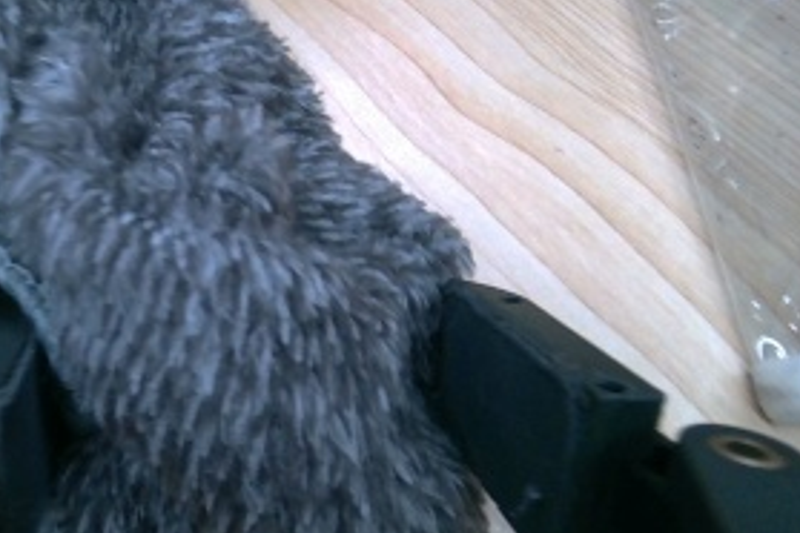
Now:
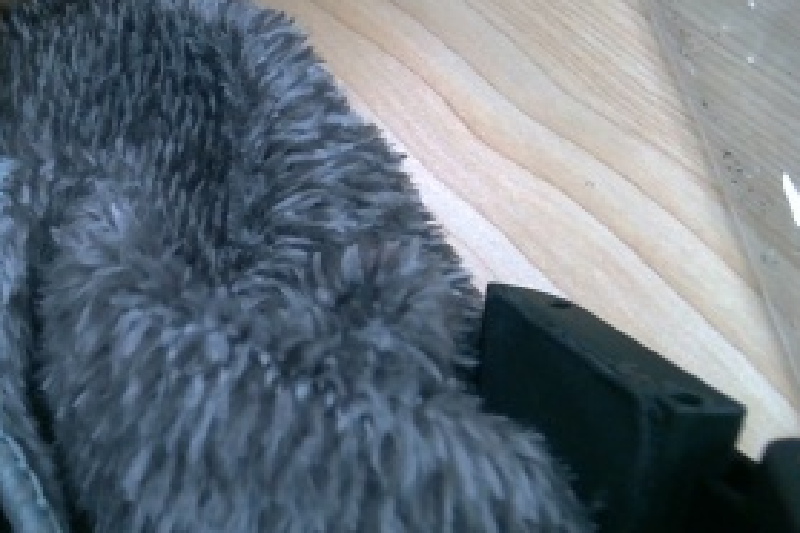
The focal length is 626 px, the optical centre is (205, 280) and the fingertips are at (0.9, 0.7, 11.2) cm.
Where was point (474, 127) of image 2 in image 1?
[452, 98]
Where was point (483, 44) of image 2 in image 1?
[464, 20]
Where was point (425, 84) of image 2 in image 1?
[408, 58]
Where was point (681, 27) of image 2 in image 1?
[656, 0]
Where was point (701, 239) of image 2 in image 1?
[661, 200]
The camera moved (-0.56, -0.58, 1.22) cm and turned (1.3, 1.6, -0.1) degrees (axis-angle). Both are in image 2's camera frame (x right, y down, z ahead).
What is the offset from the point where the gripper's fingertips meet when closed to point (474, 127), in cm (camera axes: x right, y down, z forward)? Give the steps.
In image 1: (452, 98)
Lens distortion: small
Corrected for the turn = (452, 98) rotated by (-1.3, -1.6, 0.1) degrees = (431, 116)
Parallax in x = 431 − 474 = -43 px
Pixels from centre = 431 − 205 = 226 px
Depth = (focal length × move right − pixels from centre × move ahead) / parallax = (626 × (-0.56) − 226 × 1.22) / (-43) = (-350.56 − 275.72) / (-43) = -626.28 / (-43) = 14.6 cm
Right of the camera = (x − centre x) × depth / focal length = (474 − 205) × 14.6 / 626 = 6.3 cm
Down from the camera = (y − centre y) × depth / focal length = (127 − 280) × 14.6 / 626 = -3.6 cm
From the fingertips = (right, down, depth) − fingertips = (6.3, -3.6, 14.6) − (0.9, 0.7, 11.2) = (5.4, -4.3, 3.4) cm
Between the fingers? no
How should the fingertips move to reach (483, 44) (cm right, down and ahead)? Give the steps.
In image 1: (464, 20)
Lens distortion: small
Corrected for the turn = (464, 20) rotated by (-1.3, -1.6, 0.1) degrees = (442, 40)
Parallax in x = 442 − 483 = -41 px
Pixels from centre = 442 − 205 = 237 px
Depth = (focal length × move right − pixels from centre × move ahead) / parallax = (626 × (-0.56) − 237 × 1.22) / (-41) = (-350.56 − 289.14) / (-41) = -639.7 / (-41) = 15.6 cm
Right of the camera = (x − centre x) × depth / focal length = (483 − 205) × 15.6 / 626 = 6.9 cm
Down from the camera = (y − centre y) × depth / focal length = (44 − 280) × 15.6 / 626 = -5.9 cm
From the fingertips = (right, down, depth) − fingertips = (6.9, -5.9, 15.6) − (0.9, 0.7, 11.2) = (6.0, -6.6, 4.4) cm
Between the fingers? no
